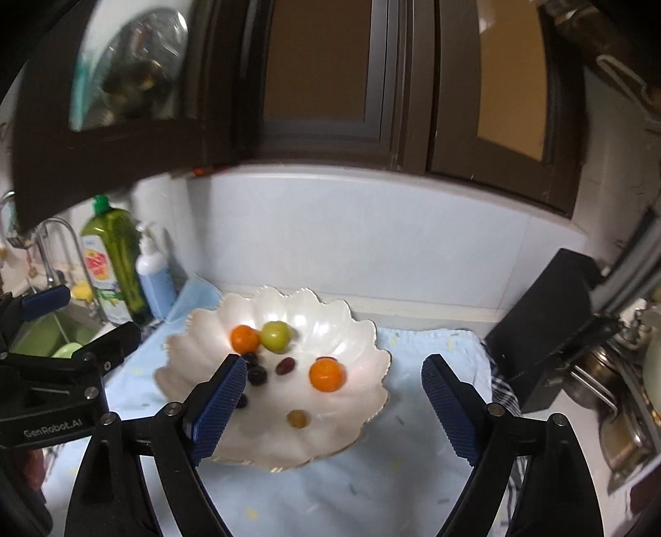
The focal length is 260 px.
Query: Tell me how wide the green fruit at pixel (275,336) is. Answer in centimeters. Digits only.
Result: 4.5
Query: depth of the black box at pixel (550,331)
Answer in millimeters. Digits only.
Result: 231
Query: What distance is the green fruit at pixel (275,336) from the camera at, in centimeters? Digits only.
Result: 34.0
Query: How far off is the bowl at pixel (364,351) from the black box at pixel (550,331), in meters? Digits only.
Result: 0.252
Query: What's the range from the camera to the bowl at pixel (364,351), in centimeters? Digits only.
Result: 32.2
